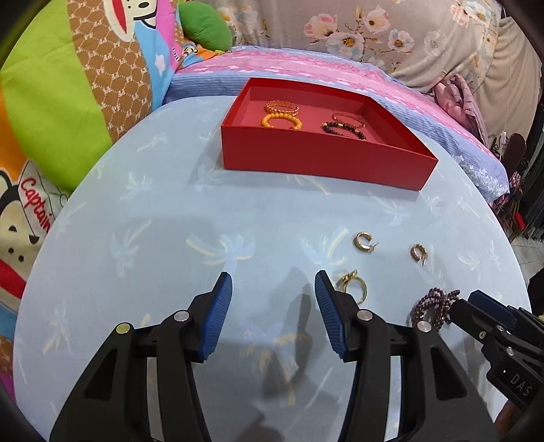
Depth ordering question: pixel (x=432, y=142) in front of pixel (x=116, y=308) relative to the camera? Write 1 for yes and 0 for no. 0
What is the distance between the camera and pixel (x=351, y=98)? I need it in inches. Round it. 13 inches
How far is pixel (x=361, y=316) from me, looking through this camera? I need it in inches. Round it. 3 inches
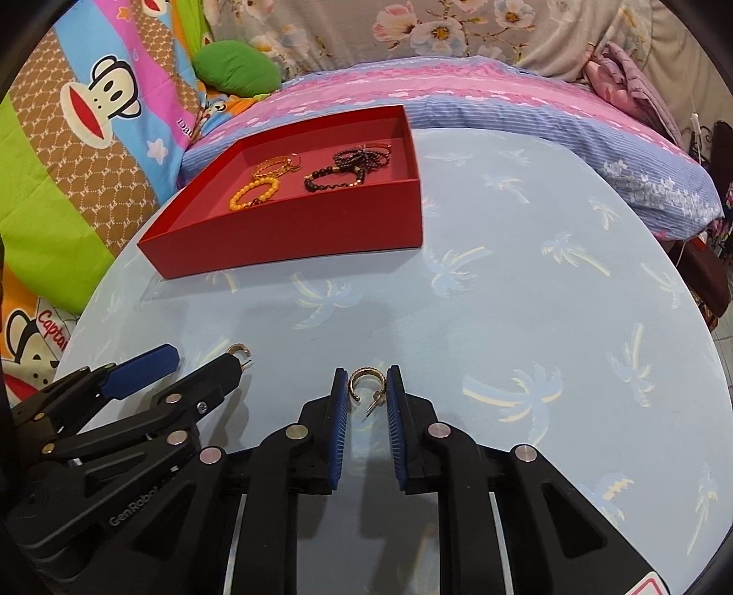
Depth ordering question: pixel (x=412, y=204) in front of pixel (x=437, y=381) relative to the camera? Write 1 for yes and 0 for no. 0
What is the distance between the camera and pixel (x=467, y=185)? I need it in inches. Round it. 9 inches
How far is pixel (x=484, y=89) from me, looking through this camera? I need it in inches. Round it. 16 inches
